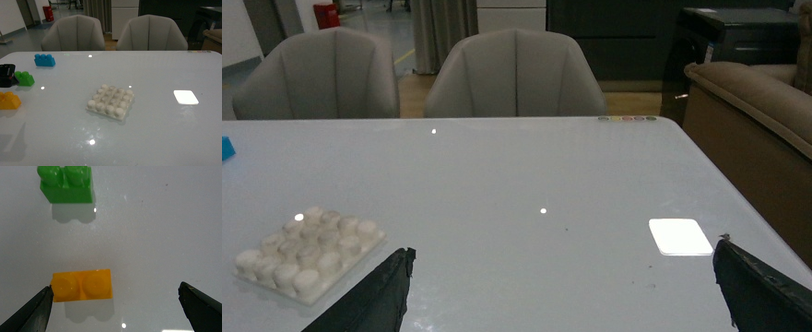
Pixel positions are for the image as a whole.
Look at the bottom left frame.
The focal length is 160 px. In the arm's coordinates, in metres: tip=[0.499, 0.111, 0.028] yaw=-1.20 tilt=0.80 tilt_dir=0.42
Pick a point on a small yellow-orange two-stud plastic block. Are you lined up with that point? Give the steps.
Small yellow-orange two-stud plastic block: pixel (82, 286)
Going straight down, the gripper lands at: (108, 287)
Error right in the image ≈ -0.025 m
Error up in the image ≈ 0.001 m
Image right, in the arm's axes = (cos(yaw), sin(yaw)) = (cos(-1.20), sin(-1.20)) = (0.362, -0.932)
Image up, in the arm's axes = (-sin(yaw), cos(yaw)) = (0.932, 0.362)
Move = error right × image right + error up × image up = -0.025 × (0.362, -0.932) + 0.001 × (0.932, 0.362) = (-0.008, 0.024) m
Goal = tip + move = (0.499, 0.111) + (-0.008, 0.024) = (0.491, 0.135) m
Length of the move = √((-0.008)² + 0.024²) = 0.025 m
Lined up (within 0.02 m)? 0.025 ≥ 0.02, so no
